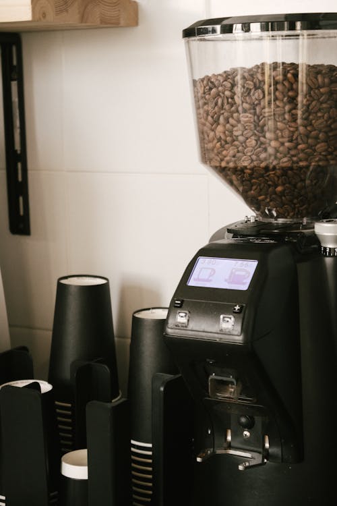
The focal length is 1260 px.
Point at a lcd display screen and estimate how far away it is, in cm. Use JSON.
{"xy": [222, 273], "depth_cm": 129.9}
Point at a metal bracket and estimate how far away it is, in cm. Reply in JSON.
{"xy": [246, 455], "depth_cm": 136.1}
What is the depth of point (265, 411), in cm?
132.4
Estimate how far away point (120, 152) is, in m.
1.712
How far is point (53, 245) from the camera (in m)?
1.810
